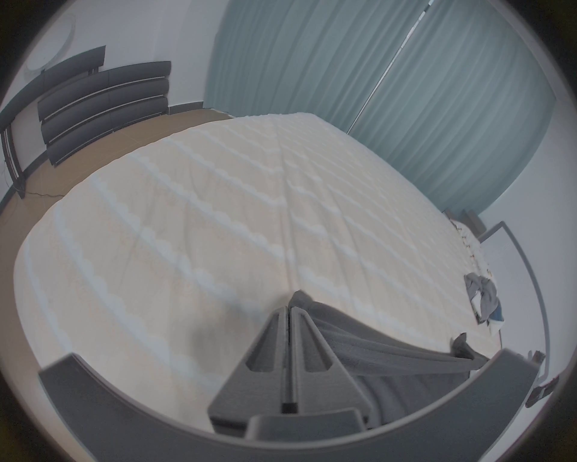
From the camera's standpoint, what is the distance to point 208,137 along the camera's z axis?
288 millimetres

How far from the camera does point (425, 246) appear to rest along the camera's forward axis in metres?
0.396

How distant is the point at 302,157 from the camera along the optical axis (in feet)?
1.270

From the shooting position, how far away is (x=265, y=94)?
1175 mm

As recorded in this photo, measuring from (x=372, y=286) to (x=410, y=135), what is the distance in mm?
1453

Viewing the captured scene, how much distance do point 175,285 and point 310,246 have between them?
17.1 cm

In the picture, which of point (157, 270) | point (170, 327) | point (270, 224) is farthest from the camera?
point (270, 224)

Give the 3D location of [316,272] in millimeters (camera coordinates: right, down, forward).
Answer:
(37, 53, 196)

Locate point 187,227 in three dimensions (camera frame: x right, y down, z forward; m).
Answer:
(-0.119, -0.005, 0.167)

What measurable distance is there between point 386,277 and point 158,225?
35.1cm

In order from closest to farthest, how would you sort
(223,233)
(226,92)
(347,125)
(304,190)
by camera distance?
(223,233)
(304,190)
(347,125)
(226,92)

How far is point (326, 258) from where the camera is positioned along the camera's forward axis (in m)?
0.215

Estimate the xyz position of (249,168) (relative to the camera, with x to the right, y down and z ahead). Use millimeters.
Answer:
(-71, -118, 278)

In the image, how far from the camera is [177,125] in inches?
41.56

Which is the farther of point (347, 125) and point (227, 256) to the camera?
point (347, 125)

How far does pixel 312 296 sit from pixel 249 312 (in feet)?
0.243

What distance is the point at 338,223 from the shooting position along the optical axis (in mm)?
272

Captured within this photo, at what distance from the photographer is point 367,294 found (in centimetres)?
20.5

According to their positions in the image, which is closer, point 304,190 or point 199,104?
point 304,190

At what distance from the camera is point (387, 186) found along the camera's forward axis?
1.834ft

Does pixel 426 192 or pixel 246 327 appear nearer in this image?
pixel 246 327

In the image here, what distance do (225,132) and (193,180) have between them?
0.203m

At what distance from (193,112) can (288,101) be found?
1.113 meters
